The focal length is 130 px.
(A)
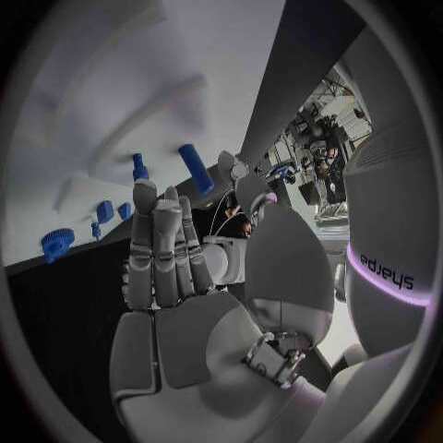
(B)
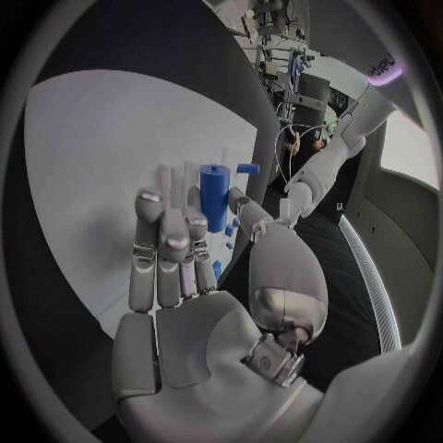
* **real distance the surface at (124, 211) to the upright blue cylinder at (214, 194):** 9 cm
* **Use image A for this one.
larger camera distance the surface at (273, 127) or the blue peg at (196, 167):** the surface at (273, 127)
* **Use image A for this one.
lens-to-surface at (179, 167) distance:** 16 cm
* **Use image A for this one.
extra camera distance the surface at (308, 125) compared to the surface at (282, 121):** 137 cm
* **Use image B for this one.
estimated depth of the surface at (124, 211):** 9 cm
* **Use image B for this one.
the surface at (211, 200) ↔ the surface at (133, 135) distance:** 10 cm
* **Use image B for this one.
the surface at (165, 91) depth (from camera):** 9 cm
